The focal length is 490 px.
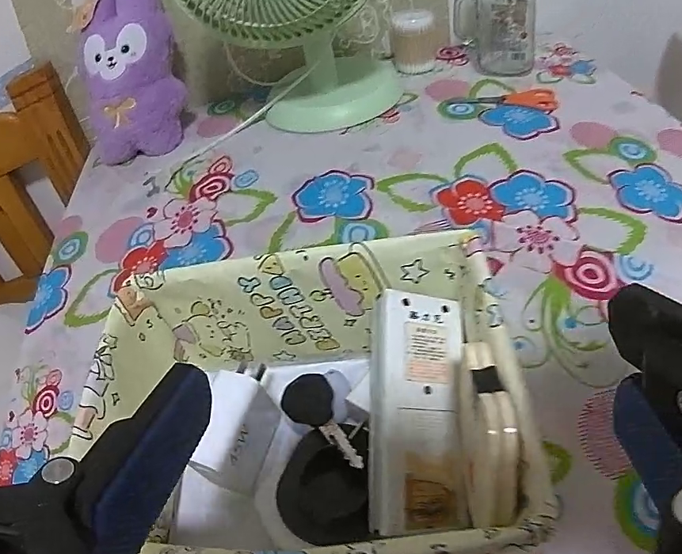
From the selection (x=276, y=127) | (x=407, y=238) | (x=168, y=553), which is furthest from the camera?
(x=276, y=127)

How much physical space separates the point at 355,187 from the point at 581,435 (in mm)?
289

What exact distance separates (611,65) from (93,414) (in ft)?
2.925

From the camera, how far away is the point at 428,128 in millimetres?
489

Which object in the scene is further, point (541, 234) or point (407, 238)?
point (541, 234)

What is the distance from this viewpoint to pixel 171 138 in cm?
55.9

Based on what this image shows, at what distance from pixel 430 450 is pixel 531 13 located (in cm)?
51.5

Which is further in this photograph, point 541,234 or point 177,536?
point 541,234

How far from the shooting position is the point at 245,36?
430mm

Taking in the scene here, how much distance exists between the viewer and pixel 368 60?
586mm

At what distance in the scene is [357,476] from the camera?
22.7cm

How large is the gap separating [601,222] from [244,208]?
0.317 m

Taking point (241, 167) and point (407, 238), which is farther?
point (241, 167)

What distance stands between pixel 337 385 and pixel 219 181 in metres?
0.293

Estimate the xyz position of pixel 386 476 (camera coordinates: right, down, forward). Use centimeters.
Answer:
(1.8, 9.1, 20.7)

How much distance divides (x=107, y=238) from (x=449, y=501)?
1.356ft

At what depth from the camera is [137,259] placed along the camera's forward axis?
16.99 inches

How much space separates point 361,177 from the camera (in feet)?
1.475

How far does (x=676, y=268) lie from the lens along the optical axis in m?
0.300

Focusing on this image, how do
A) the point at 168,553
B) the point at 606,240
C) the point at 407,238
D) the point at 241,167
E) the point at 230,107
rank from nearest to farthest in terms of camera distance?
the point at 168,553 → the point at 407,238 → the point at 606,240 → the point at 241,167 → the point at 230,107

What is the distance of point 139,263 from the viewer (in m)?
0.425

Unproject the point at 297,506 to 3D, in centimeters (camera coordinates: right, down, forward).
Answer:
(-2.4, 11.2, 21.9)

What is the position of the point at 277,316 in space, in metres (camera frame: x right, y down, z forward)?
(-0.035, 0.022, 0.269)
